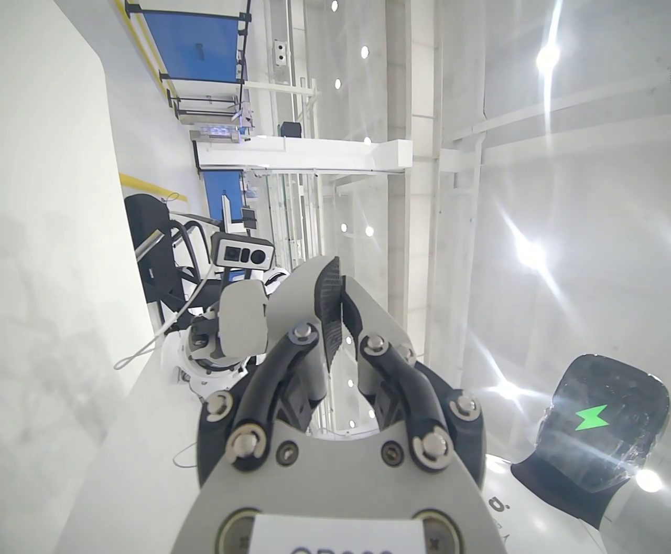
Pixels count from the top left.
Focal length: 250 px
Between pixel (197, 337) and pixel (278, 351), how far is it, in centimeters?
18.3

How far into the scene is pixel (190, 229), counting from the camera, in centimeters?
140.9

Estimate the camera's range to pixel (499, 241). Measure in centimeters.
332.9

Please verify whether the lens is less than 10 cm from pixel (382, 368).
Yep.

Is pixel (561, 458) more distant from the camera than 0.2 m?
Yep.

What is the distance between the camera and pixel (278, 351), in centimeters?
8.5

